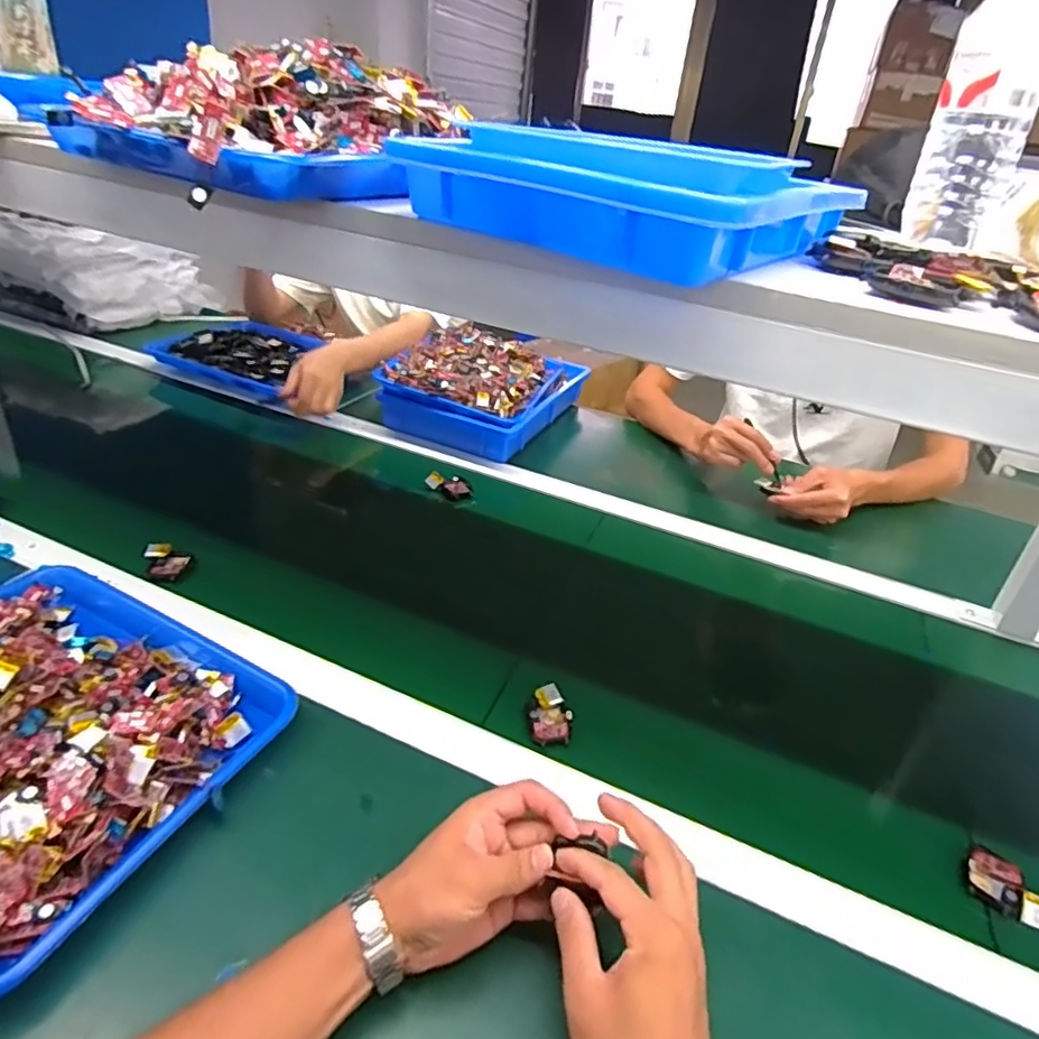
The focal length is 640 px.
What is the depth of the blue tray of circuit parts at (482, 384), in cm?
112.3
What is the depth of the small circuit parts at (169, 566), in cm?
71.4
